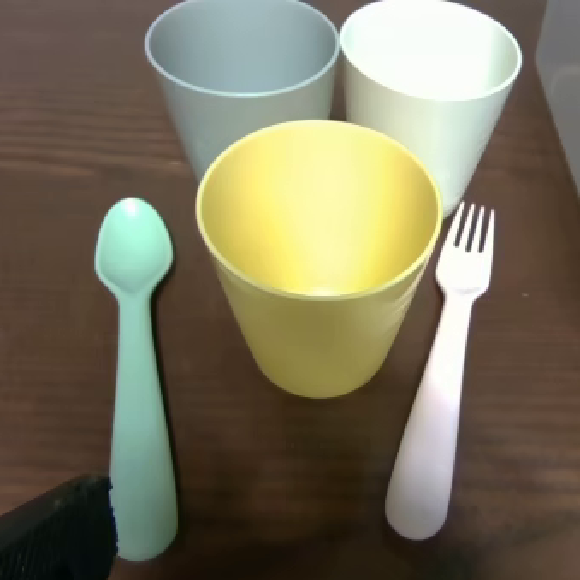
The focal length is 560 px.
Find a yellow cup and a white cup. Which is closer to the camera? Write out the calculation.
Yellow cup: pixel (320, 211), depth ≈ 21.2 cm
White cup: pixel (433, 59), depth ≈ 25.9 cm
Depths: 21.2 < 25.9
Closer to the camera: yellow cup
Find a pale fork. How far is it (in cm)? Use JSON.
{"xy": [420, 490], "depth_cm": 20.0}
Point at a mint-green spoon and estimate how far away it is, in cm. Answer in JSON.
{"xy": [134, 254], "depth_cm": 24.4}
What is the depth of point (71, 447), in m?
0.203
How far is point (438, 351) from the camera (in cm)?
23.3
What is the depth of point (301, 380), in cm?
20.7
